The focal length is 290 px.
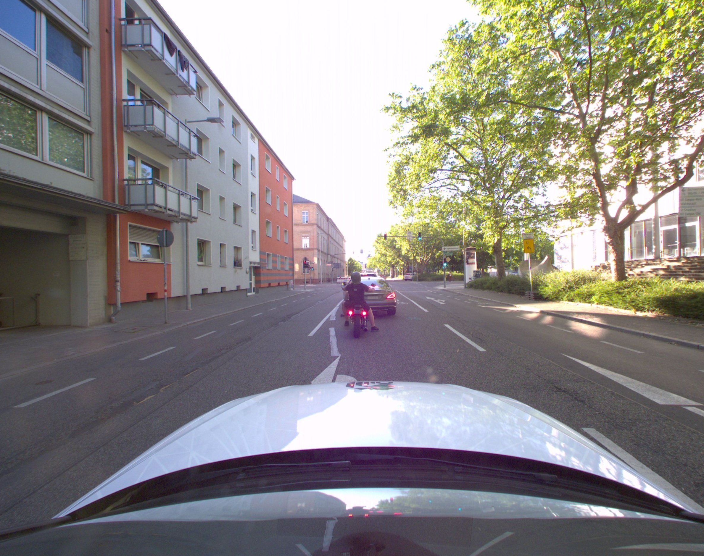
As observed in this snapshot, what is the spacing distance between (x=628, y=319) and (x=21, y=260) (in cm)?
1885

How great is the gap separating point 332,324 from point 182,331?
14.6 ft

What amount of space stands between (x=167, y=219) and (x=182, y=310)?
3.93m

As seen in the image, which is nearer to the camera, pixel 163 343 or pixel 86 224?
pixel 163 343

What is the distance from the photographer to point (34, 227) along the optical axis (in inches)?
329

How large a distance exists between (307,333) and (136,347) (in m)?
3.97

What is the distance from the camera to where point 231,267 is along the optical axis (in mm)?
18073

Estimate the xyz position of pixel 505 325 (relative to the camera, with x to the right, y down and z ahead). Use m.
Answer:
(4.52, 1.37, 8.22)

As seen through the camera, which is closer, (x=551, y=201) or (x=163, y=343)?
(x=163, y=343)

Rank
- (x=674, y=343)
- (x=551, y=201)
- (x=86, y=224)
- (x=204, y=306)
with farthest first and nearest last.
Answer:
1. (x=551, y=201)
2. (x=204, y=306)
3. (x=86, y=224)
4. (x=674, y=343)

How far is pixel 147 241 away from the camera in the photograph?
11817 mm

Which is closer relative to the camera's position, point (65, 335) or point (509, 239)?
point (65, 335)

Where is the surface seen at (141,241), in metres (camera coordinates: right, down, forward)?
(-8.11, -1.42, 11.53)

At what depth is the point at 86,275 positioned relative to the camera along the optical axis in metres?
9.34

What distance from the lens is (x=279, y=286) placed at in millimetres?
27804

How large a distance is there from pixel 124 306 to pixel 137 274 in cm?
120

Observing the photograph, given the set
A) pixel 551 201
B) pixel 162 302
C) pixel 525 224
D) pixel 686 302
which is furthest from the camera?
pixel 525 224

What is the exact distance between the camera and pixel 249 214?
20.9 meters

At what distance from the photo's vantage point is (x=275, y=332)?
26.4 ft

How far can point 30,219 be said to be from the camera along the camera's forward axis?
8264mm

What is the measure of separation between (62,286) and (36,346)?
131 inches

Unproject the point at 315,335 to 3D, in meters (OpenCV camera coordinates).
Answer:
(-0.92, 1.44, 7.40)

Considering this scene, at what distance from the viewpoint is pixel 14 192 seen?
715 centimetres
